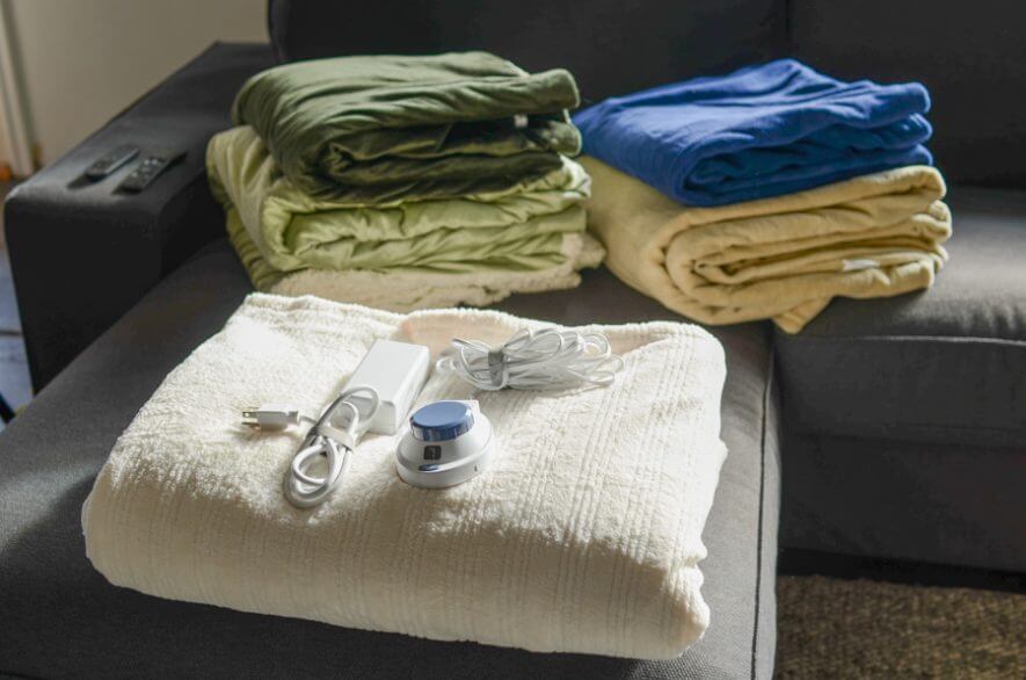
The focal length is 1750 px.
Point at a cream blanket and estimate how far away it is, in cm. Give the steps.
Location: (407, 544)
Endpoints: (96, 479), (708, 503)
Apparent size = sqrt((708 - 96)^2 + (503 - 479)^2) = 612 px
Actual size ≈ 58.7 cm
Distance = focal length * actual size / apparent size = 1750 * 58.7 / 612 = 167.9 cm
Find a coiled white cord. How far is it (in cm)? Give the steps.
Location: (535, 361)
Endpoints: (435, 366), (620, 359)
Apparent size = sqrt((620 - 435)^2 + (366 - 359)^2) = 185 px
Actual size ≈ 19.4 cm
Distance = focal length * actual size / apparent size = 1750 * 19.4 / 185 = 183.5 cm
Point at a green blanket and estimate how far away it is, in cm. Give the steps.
Location: (387, 228)
Endpoints: (227, 210), (582, 231)
Apparent size = sqrt((582 - 227)^2 + (231 - 210)^2) = 356 px
Actual size ≈ 43.8 cm
Distance = focal length * actual size / apparent size = 1750 * 43.8 / 356 = 215.3 cm
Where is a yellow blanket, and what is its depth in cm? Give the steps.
Location: (773, 245)
Endpoints: (606, 248), (947, 238)
Apparent size = sqrt((947 - 606)^2 + (248 - 238)^2) = 341 px
Actual size ≈ 41.1 cm
Distance = focal length * actual size / apparent size = 1750 * 41.1 / 341 = 210.9 cm
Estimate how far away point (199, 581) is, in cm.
167.7
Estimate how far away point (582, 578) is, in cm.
161.0
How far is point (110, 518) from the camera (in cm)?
169.0
